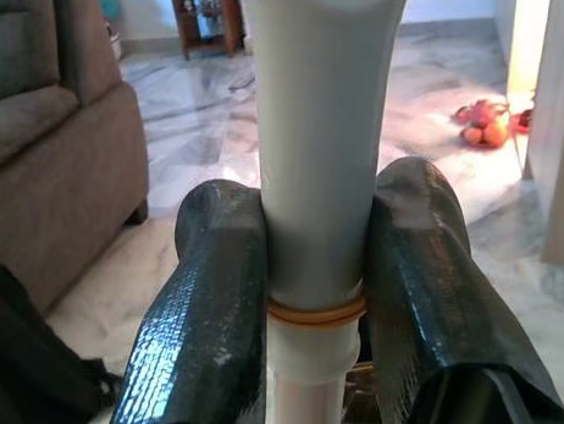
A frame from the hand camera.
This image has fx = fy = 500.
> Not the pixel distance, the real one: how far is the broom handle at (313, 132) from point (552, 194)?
1213 mm or so.
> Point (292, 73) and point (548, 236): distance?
Straight line: 1288 mm.
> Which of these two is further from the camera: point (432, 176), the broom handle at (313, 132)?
Point (432, 176).
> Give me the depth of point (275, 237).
Around 88 mm.
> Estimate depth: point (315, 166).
It's roughly 78 mm from the lens.
